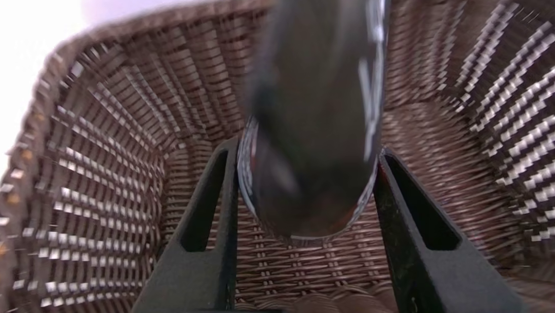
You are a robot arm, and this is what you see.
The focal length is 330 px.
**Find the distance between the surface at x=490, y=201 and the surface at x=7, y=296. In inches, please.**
approx 10.3 inches

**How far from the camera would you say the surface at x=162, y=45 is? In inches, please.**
8.2 inches, roughly.

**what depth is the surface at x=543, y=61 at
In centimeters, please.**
It's 18.3 centimeters away.

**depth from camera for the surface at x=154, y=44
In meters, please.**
It's 0.206 meters away.

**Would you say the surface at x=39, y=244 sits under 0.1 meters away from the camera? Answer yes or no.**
No

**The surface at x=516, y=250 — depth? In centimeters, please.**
Looks like 19.6 centimeters.

